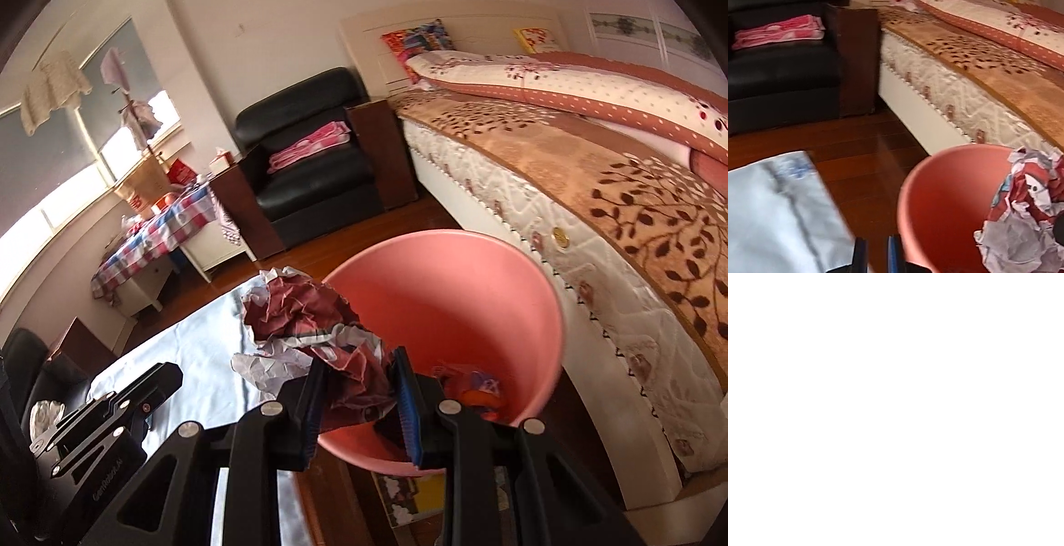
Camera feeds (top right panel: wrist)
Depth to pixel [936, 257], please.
38 cm
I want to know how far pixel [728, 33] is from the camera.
119 cm
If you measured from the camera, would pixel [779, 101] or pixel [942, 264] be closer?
pixel [942, 264]
